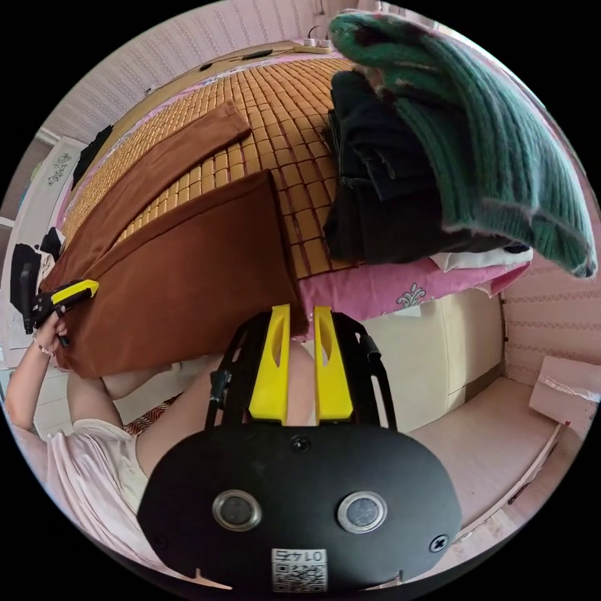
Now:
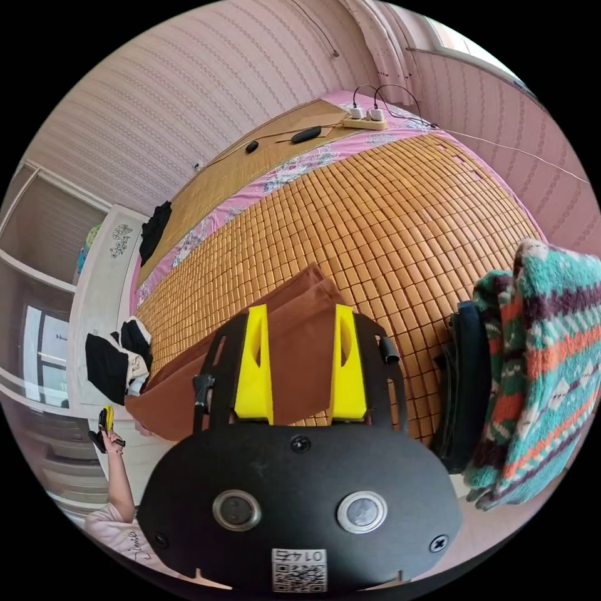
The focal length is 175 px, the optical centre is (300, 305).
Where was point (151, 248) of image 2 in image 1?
[84, 168]
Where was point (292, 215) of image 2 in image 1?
[217, 90]
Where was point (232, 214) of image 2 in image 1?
[167, 106]
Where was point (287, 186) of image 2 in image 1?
[222, 79]
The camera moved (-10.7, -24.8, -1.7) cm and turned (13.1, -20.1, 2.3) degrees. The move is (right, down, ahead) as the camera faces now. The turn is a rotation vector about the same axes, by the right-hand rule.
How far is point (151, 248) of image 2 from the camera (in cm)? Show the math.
Match in image 1: (84, 168)
Lens distortion: too large to triangulate
Estimated depth: about 85.2 cm
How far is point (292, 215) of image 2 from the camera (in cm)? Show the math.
Match in image 1: (217, 90)
Lens distortion: too large to triangulate
Estimated depth: about 37.7 cm
